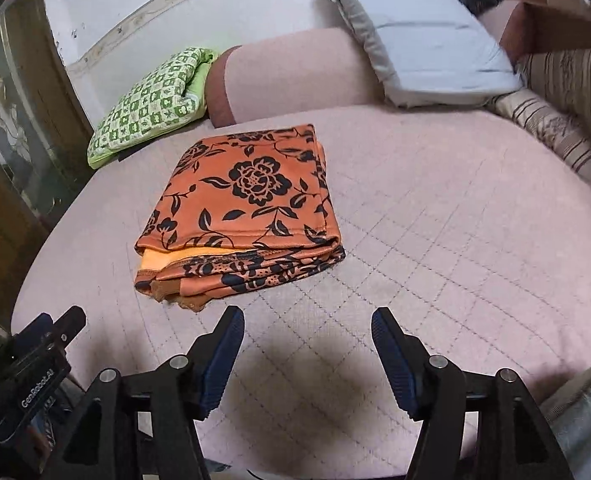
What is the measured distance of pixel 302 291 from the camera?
0.252m

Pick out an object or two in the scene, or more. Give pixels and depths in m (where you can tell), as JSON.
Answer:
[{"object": "striped cushion", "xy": [570, 94]}, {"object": "folded garment", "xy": [245, 203], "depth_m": 0.278}]

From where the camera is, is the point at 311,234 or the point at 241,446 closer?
the point at 241,446

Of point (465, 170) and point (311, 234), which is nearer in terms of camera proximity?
point (311, 234)

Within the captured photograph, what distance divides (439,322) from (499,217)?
16.4 cm

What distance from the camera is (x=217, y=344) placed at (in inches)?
3.53

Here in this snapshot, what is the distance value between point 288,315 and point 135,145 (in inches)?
30.37

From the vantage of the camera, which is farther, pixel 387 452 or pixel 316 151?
pixel 316 151

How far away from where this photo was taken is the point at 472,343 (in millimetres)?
167

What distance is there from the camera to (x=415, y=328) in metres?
0.195

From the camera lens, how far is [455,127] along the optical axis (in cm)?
40.4

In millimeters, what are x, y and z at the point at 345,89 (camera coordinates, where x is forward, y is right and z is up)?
(564, 122, 373)

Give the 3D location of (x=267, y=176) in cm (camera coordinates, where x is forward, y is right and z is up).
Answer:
(29.3, -3.2, 7.2)

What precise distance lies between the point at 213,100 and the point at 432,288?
2.349 ft

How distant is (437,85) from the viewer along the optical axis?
410 mm

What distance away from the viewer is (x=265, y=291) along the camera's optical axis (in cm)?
26.1

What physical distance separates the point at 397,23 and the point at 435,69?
137 mm

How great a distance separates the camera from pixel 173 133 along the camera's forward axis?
0.685 meters
